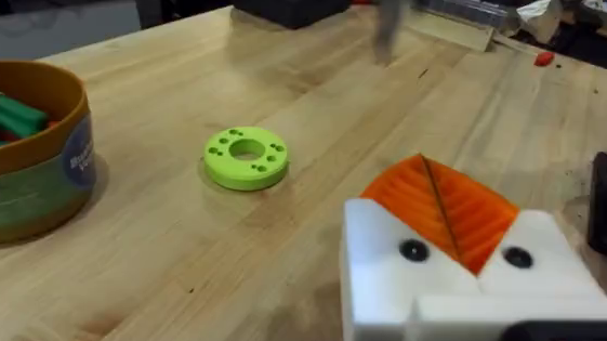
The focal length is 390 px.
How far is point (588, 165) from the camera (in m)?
0.53
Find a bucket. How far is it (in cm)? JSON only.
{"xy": [40, 178], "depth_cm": 28.9}
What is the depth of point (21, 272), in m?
0.30
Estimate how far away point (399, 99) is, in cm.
59.9
